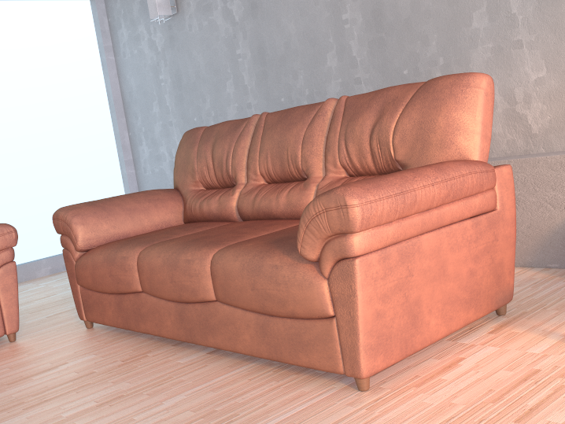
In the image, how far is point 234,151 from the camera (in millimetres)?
3591

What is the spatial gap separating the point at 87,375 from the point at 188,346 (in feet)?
1.44

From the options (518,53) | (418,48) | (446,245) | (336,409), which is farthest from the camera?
(418,48)

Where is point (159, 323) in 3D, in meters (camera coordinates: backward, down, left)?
(-3.05, 0.49, 0.54)

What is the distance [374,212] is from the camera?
2.10 metres

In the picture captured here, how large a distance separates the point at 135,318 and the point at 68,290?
1.92 meters

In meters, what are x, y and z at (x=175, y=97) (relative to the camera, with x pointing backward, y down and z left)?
(-5.67, -0.94, 0.88)

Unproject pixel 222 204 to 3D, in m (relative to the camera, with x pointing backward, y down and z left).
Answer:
(-3.54, -0.04, 0.31)

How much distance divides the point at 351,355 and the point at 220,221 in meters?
1.54

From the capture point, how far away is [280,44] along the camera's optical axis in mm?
4646

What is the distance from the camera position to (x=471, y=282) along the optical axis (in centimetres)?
254

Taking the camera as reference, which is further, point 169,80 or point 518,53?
point 169,80

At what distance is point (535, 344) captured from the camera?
240 cm

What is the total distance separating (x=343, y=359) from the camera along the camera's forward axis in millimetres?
2231

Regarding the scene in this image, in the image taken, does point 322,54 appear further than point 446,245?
Yes

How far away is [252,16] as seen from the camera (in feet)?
15.7

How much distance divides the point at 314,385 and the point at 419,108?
1.13 meters

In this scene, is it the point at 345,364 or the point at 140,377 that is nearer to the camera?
the point at 345,364

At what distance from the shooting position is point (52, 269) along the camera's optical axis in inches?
230

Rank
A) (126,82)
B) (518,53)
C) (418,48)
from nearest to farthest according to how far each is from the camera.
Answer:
(518,53) < (418,48) < (126,82)

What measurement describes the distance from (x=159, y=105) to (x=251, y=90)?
1.23 m

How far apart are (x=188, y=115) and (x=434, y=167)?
3.52 m

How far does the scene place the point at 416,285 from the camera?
2316mm
